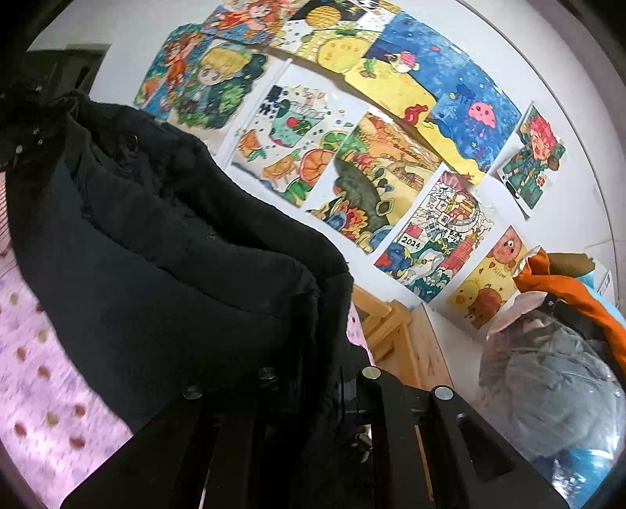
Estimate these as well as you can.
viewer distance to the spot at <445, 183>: 60.0 cm.
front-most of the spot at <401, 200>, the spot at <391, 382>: The spot at <391, 382>.
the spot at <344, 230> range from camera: 70.7 cm.
